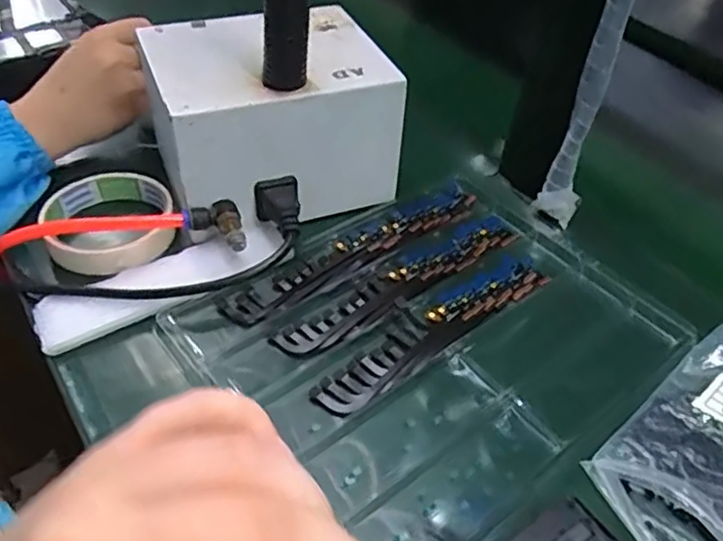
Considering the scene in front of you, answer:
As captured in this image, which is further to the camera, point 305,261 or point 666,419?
point 305,261

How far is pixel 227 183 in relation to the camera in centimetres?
42.8

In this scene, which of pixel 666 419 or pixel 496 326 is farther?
pixel 496 326

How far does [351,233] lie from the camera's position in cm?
46.0

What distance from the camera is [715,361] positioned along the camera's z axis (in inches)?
15.21

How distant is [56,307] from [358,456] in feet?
0.675

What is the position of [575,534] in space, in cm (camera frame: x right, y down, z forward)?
(9.7, 12.0, 29.2)

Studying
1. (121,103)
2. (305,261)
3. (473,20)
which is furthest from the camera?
(473,20)

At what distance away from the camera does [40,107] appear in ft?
1.627

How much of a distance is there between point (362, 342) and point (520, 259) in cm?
13.9

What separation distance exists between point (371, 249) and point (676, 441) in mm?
222

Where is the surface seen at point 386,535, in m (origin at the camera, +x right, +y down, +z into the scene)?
(0.012, 0.126, 0.307)

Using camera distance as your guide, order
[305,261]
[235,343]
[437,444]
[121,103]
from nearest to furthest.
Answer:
[437,444] → [235,343] → [305,261] → [121,103]

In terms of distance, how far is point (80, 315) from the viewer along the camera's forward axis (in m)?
0.390

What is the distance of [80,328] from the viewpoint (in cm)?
38.6

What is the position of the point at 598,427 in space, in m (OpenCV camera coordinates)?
(0.132, 0.088, 0.358)

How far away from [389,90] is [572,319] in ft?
0.628

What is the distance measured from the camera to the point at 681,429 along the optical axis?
35.2 cm

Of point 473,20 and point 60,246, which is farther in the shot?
point 473,20

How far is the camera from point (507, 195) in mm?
502

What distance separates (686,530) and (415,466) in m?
0.138

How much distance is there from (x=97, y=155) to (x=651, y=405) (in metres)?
0.449

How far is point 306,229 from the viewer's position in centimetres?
46.0
